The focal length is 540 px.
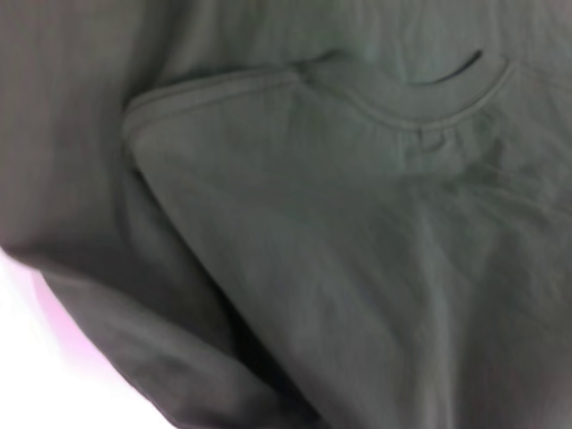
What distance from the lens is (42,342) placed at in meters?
0.205

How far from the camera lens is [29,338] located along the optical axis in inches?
7.99

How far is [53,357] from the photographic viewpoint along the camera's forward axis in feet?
0.681

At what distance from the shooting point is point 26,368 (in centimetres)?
20.2

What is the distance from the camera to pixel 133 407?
227mm

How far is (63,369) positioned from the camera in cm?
21.0

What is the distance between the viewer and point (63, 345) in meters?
0.210

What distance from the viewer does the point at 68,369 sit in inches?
8.31

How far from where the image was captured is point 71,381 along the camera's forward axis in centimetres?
21.2

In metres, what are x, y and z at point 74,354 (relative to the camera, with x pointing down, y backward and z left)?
(0.053, -0.212, 0.079)

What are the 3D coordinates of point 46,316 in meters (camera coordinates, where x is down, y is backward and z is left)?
(0.037, -0.206, 0.088)
